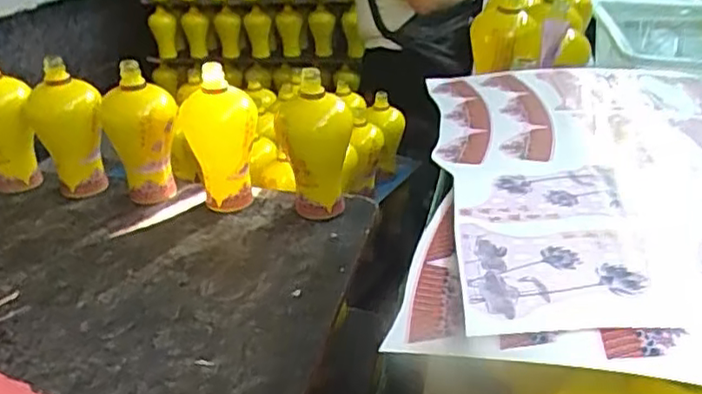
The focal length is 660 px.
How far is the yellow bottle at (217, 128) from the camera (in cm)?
88.7
